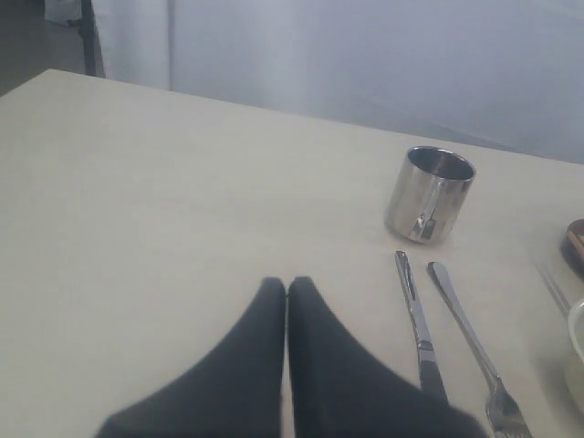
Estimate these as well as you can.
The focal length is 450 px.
Is it more than 4cm from the camera to the surface at column 334, row 334?
=> Yes.
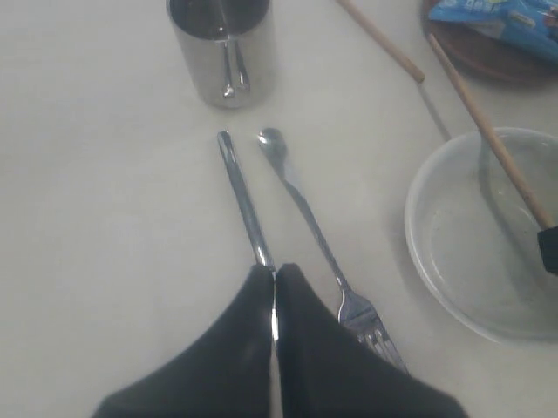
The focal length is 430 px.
Is it more than 30cm from the camera to the surface at column 147, row 32?
=> Yes.
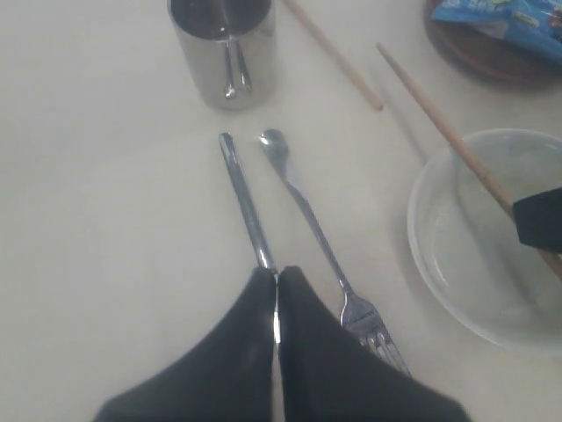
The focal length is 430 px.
Is it more than 20cm from the camera to the surface at column 201, row 308?
=> Yes.
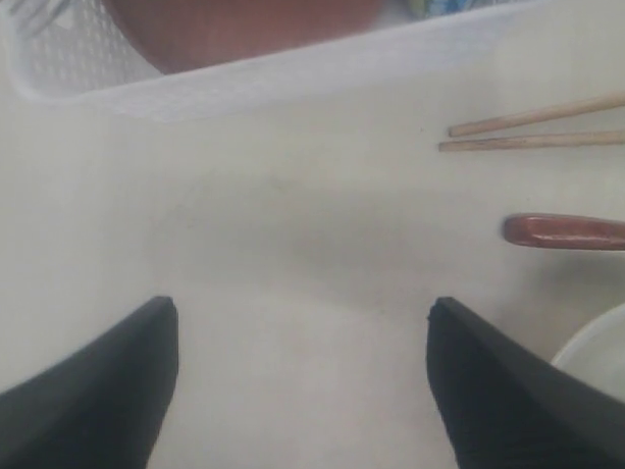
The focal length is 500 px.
Is it more than 30cm from the camera to the surface at column 572, row 243?
=> No.
